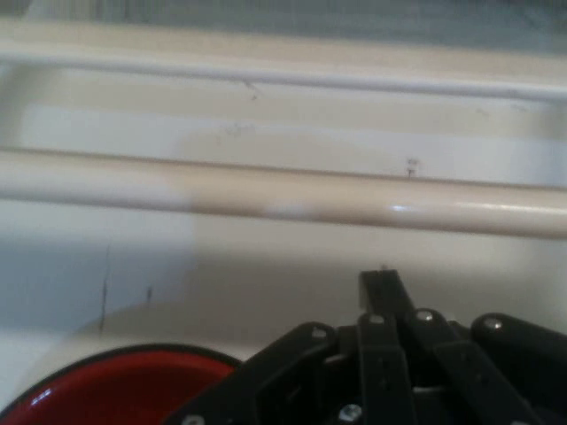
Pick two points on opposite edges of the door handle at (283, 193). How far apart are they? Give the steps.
Physical size ~ 1.5 cm
Edge pixels: (281, 218), (285, 172)
Size in the image = sqrt((285 - 281)**2 + (218 - 172)**2) = 46 px
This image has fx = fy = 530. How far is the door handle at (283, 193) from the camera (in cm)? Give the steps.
Distance from the camera = focal length * physical size / size in the image = 530 * 1.5 / 46 = 17.3 cm
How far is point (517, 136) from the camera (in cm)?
34.8
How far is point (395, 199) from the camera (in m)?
0.172
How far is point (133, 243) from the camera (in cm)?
30.5
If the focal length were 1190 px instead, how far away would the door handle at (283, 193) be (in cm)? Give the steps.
Distance from the camera = focal length * physical size / size in the image = 1190 * 1.5 / 46 = 38.8 cm
